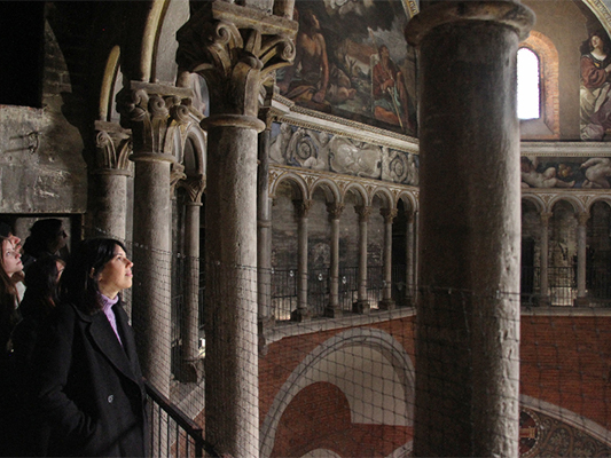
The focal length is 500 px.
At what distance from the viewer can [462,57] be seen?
2.01 meters

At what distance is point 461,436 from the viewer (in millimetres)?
1913

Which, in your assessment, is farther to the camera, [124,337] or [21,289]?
[21,289]

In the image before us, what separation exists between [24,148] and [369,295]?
1042 centimetres

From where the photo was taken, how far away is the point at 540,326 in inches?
563

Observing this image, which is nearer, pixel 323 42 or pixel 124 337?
pixel 124 337

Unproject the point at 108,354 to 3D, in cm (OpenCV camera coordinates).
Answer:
(-87, 55, 223)

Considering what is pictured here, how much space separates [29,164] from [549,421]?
15.1 metres

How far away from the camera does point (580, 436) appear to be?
14.7 metres

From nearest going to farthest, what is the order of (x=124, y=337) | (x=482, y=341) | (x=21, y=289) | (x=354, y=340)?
(x=482, y=341) → (x=124, y=337) → (x=21, y=289) → (x=354, y=340)

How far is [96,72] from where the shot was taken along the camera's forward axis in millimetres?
6445

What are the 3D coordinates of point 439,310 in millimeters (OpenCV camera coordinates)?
(533, 326, 1997)

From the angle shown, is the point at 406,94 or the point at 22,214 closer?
the point at 22,214

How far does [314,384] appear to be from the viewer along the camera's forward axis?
39.7 ft

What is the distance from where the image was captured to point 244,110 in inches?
141

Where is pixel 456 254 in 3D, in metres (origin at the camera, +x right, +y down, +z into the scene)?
(0.59, 0.10, 1.97)

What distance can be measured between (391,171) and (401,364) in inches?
205

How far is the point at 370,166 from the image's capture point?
13.2 m

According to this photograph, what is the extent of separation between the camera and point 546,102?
15.8 meters

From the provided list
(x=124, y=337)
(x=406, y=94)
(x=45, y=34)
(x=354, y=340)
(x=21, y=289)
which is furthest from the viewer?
(x=406, y=94)

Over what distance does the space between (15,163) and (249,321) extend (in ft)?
13.9

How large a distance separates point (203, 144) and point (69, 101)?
2747 mm

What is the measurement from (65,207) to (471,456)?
236 inches
